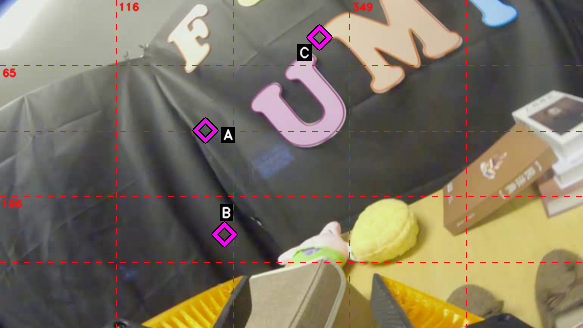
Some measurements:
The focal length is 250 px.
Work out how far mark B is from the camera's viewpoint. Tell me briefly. Mark B is at a depth of 881 millimeters.
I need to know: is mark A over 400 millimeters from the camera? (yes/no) yes
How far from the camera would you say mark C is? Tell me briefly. Relative to the camera, mark C sits at a depth of 708 millimeters.
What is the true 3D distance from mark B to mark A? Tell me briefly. Measured in 3D, the distance from mark B to mark A is 478 millimeters.
